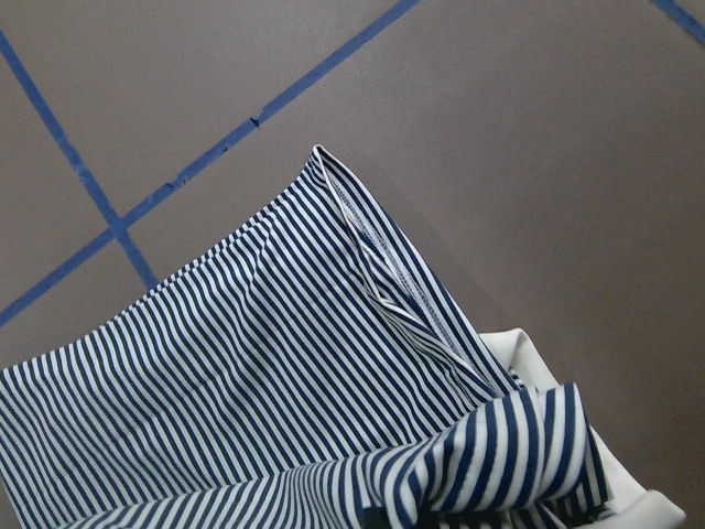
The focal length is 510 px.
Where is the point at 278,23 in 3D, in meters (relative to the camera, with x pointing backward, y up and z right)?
(-0.387, 0.182, -0.058)

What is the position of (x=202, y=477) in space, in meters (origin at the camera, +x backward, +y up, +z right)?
(-0.315, -0.133, -0.094)

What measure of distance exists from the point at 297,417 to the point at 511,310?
147mm

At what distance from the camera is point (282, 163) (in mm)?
361

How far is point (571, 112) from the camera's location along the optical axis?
333 millimetres

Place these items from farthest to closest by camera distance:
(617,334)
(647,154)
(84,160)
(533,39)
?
(84,160) → (533,39) → (647,154) → (617,334)

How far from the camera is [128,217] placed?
14.72 inches

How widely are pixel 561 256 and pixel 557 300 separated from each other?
0.091 feet

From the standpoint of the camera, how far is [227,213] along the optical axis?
0.36m

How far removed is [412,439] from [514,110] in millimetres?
221

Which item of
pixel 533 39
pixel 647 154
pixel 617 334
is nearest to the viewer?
pixel 617 334

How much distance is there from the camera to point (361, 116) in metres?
0.36

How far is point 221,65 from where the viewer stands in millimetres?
388

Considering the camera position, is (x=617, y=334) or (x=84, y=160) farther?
(x=84, y=160)

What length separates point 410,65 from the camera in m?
0.36

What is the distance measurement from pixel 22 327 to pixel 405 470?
0.31m

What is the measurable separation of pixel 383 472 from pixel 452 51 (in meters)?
0.28

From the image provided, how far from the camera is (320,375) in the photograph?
1.041ft

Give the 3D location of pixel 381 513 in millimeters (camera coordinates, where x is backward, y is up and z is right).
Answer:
(-193, -95, 11)

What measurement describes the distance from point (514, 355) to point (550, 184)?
0.368 feet

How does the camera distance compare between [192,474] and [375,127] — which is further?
[375,127]

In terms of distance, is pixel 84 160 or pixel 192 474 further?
pixel 84 160

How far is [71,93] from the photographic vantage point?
1.338ft
